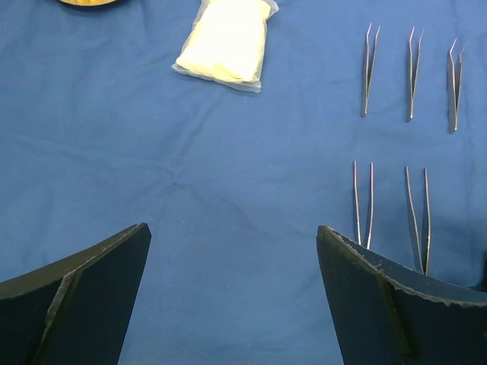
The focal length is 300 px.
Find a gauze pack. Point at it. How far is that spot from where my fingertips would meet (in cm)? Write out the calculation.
Where the fingertips would meet: at (232, 234), depth ≈ 14.8 cm
Gauze pack: at (222, 52), depth ≈ 29.5 cm
Ahead = object depth - fingertip depth = 29.5 - 14.8 = 14.7 cm
Right of the fingertips ≈ -1.8 cm
Down from the fingertips ≈ -15.7 cm
Straight-line distance = √(ahead² + right² + down²) = √(14.7² + (-1.8)² + (-15.7)²) = 21.6 cm
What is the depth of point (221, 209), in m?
0.276
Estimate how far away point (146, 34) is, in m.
0.324
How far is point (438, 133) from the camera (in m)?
0.316
